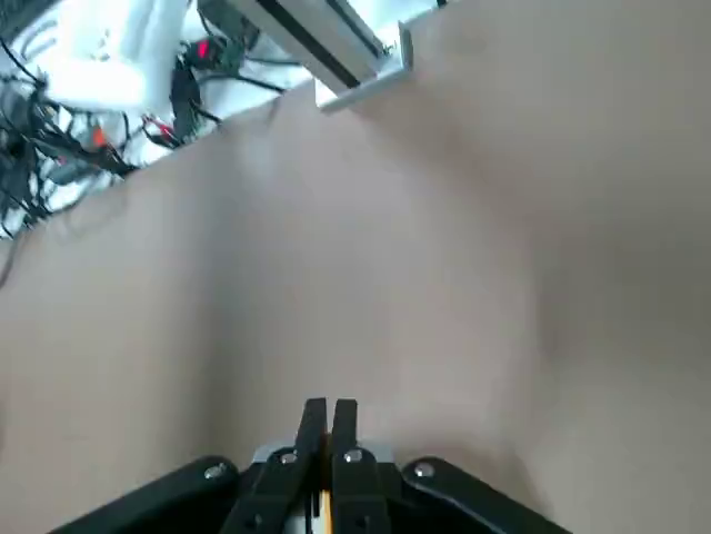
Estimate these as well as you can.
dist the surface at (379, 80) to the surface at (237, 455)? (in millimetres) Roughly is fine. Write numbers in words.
Three hundred three millimetres

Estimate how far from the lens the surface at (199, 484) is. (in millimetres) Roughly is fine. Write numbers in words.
Ninety-seven millimetres

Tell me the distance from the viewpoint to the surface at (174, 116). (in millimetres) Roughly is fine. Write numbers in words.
Four hundred sixty-one millimetres

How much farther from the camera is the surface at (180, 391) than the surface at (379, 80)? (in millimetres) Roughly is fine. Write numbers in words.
Seventy-two millimetres

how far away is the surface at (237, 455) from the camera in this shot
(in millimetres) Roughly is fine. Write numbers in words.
Three hundred thirty-three millimetres

